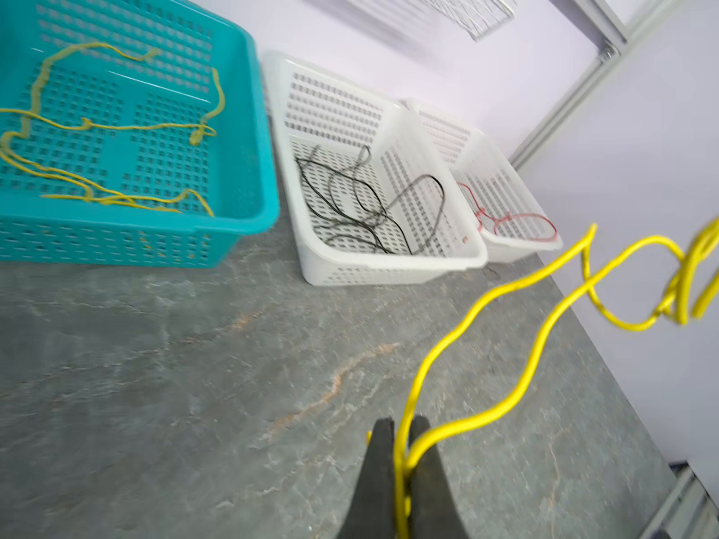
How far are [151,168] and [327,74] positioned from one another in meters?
0.280

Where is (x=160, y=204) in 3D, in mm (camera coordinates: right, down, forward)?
(-213, -66, 356)

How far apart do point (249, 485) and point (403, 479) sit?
0.237 m

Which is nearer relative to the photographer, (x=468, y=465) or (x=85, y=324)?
(x=85, y=324)

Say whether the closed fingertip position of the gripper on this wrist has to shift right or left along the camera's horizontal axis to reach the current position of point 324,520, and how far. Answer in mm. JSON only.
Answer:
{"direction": "left", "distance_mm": 38}

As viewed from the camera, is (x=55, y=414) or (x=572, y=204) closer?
(x=55, y=414)

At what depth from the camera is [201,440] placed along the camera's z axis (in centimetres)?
26.0

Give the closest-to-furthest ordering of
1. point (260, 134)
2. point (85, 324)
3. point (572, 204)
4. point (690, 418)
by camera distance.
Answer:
point (85, 324), point (260, 134), point (690, 418), point (572, 204)

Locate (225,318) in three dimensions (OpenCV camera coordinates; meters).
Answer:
(-0.130, 0.045, 0.319)

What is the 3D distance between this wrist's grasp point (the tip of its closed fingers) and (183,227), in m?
0.210

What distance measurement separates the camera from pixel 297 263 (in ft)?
1.286

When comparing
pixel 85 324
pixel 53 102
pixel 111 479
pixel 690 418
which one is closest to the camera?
pixel 111 479

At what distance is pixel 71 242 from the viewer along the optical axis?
257 millimetres

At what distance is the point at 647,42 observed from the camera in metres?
0.573

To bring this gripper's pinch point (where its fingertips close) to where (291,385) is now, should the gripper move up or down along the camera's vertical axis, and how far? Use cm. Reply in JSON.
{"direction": "down", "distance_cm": 5.7}

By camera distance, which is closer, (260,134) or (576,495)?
(260,134)

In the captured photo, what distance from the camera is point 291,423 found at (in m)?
0.291

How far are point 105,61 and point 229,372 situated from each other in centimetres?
40.8

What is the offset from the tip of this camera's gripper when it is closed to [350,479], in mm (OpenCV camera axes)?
(-17, 131, 190)

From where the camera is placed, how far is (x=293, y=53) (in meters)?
0.506

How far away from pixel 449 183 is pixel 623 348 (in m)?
0.543

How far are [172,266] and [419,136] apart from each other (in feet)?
1.341

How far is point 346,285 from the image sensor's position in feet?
1.326

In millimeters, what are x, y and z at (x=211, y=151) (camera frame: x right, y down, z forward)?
(-193, -148, 429)

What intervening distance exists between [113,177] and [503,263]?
627mm

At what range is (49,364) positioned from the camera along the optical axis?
0.251m

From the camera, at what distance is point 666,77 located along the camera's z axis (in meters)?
0.547
